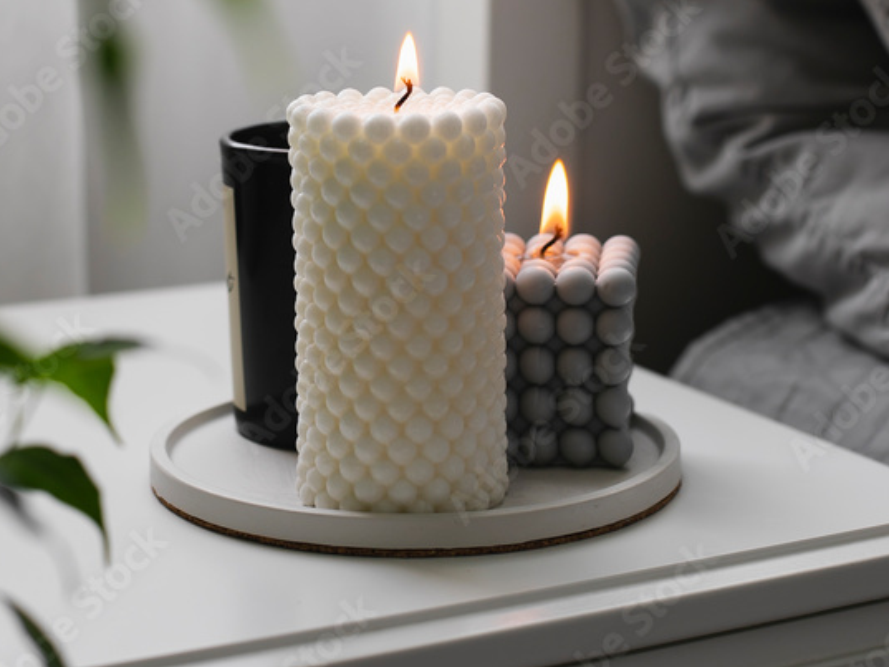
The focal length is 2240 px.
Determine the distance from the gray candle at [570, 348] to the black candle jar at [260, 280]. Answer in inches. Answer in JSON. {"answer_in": 5.1}
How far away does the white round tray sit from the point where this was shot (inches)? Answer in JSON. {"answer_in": 33.1}
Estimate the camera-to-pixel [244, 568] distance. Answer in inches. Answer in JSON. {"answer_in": 32.5}
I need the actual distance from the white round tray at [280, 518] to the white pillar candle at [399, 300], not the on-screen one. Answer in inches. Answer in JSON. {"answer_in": 3.8}
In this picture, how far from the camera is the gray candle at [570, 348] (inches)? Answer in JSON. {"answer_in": 35.2}
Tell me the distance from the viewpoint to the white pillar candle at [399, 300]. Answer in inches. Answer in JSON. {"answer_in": 32.3}
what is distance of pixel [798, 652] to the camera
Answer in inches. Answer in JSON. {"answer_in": 33.1}
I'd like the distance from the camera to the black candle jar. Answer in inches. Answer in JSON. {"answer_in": 35.9}
